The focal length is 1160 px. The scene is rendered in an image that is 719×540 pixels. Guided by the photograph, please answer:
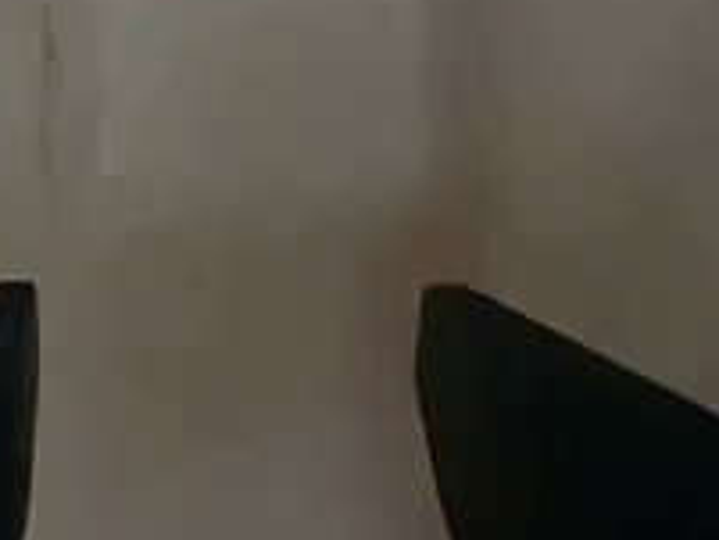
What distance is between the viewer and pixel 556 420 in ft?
0.281

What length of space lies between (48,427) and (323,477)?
0.034 m

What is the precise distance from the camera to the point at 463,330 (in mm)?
100

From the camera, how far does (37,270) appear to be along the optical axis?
13.8cm

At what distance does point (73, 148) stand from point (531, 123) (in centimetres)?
5.5

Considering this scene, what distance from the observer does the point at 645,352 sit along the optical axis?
150 millimetres

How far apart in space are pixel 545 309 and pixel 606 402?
0.202 feet

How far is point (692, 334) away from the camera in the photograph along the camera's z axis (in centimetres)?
15.0

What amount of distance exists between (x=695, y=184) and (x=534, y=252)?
2.1cm

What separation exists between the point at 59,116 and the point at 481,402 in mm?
66

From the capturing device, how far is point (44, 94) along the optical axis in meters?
0.134

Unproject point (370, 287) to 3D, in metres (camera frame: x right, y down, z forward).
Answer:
(0.001, 0.002, 0.144)

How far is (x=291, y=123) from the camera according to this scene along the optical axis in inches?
5.47

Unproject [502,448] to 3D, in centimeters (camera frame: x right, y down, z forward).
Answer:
(1.0, 1.3, 9.4)

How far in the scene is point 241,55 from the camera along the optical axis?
0.137m

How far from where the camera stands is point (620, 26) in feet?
0.468

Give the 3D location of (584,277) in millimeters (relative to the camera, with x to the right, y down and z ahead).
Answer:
(26, 0, 147)
